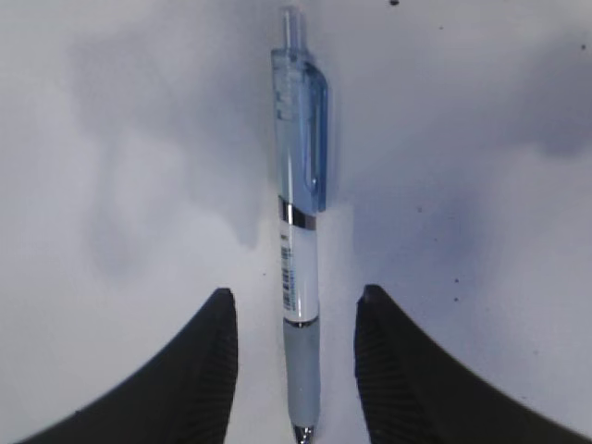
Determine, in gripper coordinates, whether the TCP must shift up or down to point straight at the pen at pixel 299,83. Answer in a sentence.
In the gripper's frame, the vertical direction toward the pen at pixel 299,83 is up.
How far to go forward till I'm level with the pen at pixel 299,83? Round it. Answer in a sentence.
The remaining forward travel before the fingers are even with the pen at pixel 299,83 is 3 centimetres.
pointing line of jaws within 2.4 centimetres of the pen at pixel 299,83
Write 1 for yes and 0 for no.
0
